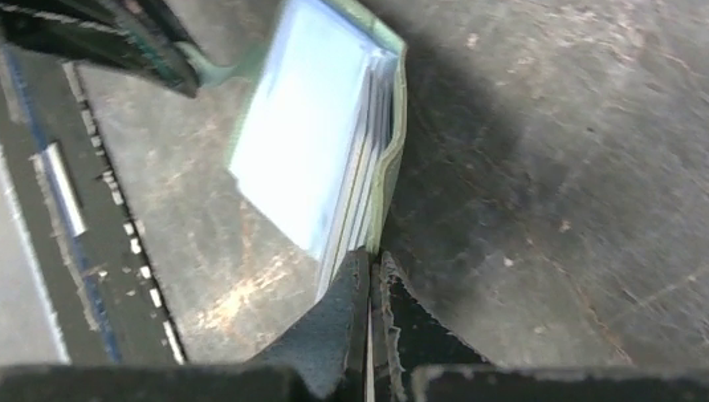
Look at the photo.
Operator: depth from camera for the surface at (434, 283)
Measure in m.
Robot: 0.219 m
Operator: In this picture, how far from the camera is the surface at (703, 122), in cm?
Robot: 16.0 cm
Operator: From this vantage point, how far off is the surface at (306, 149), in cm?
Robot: 24.4 cm
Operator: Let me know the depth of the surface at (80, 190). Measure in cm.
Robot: 37.8 cm
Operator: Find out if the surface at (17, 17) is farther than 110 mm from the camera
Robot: yes
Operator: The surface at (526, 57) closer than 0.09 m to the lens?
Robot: no
